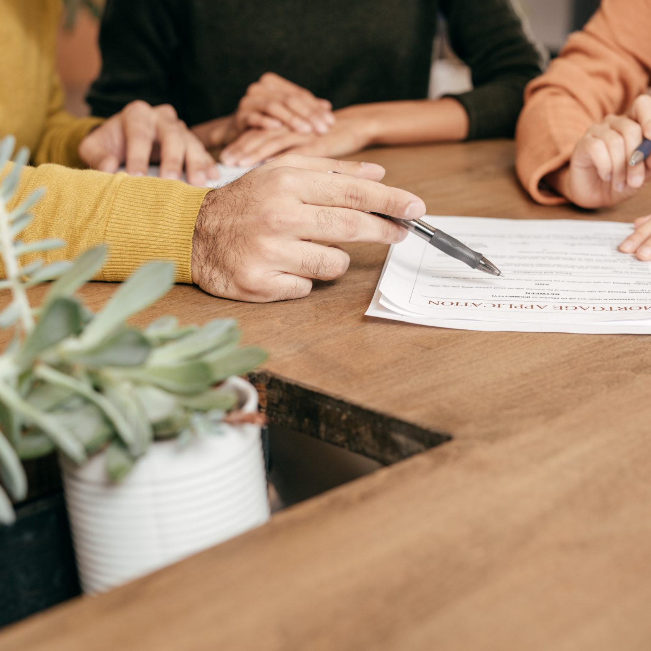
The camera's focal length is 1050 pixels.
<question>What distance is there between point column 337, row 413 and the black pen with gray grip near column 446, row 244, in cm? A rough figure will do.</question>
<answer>19</answer>
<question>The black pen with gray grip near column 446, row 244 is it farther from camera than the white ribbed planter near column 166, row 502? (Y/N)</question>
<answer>Y</answer>
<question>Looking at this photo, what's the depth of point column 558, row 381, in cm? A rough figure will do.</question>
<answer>59</answer>
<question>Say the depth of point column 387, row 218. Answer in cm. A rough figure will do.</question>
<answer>73</answer>
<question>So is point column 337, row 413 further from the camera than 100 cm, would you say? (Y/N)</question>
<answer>N</answer>
